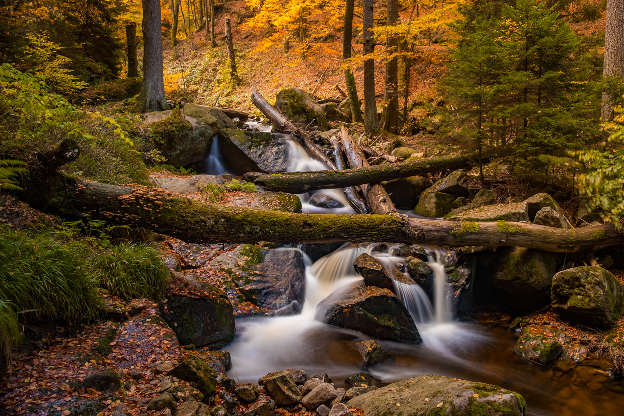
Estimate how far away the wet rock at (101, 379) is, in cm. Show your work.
Edges: (82, 386), (118, 375)
Actual size ≈ 30.9 cm
Size in pixels = √((118 - 82)² + (386 - 375)²) = 38 px
Focal length ≈ 380 px
Distance from the camera = focal length · actual size / size in pixels = 380 · 30.9 / 38 = 309.0 cm
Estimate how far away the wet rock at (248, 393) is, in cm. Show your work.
Edges: (234, 392), (258, 392)
Actual size ≈ 24.2 cm
Size in pixels = 258 - 234 = 24 px
Distance from the camera = focal length · actual size / size in pixels = 380 · 24.2 / 24 = 383.2 cm
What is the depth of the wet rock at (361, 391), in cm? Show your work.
Edges: (342, 400), (375, 386)
Actual size ≈ 39.1 cm
Size in pixels = √((375 - 342)² + (400 - 386)²) = 36 px
Distance from the camera = focal length · actual size / size in pixels = 380 · 39.1 / 36 = 412.7 cm
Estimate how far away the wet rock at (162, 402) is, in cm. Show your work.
Edges: (148, 403), (176, 406)
Actual size ≈ 23.3 cm
Size in pixels = √((176 - 148)² + (406 - 403)²) = 28 px
Distance from the camera = focal length · actual size / size in pixels = 380 · 23.3 / 28 = 316.2 cm
